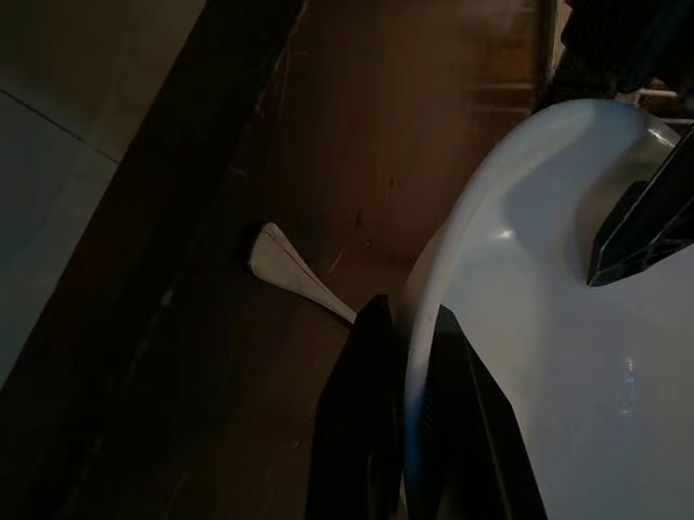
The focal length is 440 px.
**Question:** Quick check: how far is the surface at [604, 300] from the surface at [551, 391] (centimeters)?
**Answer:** Just about 3.4 cm.

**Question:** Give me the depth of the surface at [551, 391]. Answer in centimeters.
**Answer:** I'd say 13.2 cm.

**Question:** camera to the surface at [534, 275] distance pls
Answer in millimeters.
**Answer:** Estimated at 129 mm.

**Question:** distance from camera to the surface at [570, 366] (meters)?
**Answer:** It's 0.135 m away.

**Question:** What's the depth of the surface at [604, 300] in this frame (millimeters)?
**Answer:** 139 mm from the camera.

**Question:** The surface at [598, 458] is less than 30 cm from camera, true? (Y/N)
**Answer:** Y

